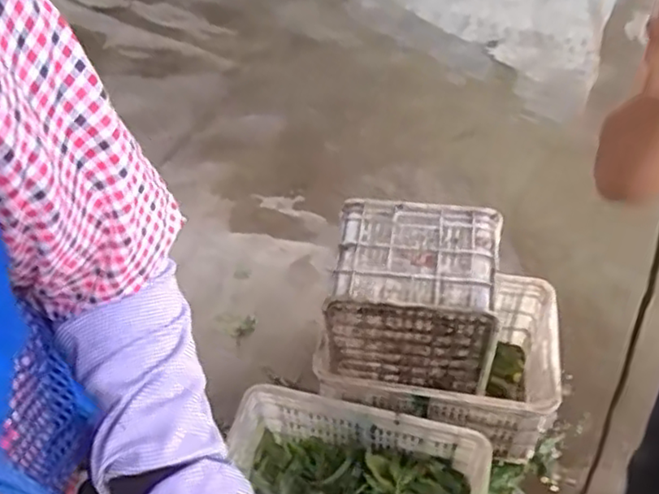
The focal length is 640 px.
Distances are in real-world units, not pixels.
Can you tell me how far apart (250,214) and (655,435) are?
1.645 meters

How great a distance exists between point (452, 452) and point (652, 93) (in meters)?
1.150

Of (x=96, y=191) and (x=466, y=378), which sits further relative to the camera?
(x=466, y=378)

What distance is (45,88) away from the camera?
0.297 meters

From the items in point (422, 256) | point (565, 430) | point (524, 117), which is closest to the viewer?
point (422, 256)

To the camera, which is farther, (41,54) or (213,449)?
(213,449)

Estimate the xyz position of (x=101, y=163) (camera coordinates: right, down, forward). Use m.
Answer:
(-0.121, -0.044, 0.342)

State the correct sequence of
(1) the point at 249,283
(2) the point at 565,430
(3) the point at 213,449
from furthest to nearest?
(1) the point at 249,283
(2) the point at 565,430
(3) the point at 213,449

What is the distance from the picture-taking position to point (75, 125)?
324 millimetres

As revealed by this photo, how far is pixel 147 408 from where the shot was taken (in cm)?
38.8

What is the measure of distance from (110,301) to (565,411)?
174.4cm

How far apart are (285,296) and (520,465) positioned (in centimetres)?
83.7

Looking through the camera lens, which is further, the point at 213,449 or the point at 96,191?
the point at 213,449

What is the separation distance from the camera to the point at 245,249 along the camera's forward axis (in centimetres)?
227.4

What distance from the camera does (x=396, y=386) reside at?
145.5cm

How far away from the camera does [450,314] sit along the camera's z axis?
4.170 ft

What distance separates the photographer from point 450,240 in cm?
138.9

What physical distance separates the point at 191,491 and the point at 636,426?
1612mm

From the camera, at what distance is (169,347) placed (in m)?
0.412

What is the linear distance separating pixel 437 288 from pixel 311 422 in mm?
455

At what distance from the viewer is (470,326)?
1.286 m

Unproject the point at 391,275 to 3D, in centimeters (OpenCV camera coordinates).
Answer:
(12.8, 5.8, 133.6)

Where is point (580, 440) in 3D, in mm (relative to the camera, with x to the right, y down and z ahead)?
(634, 489, 1626)
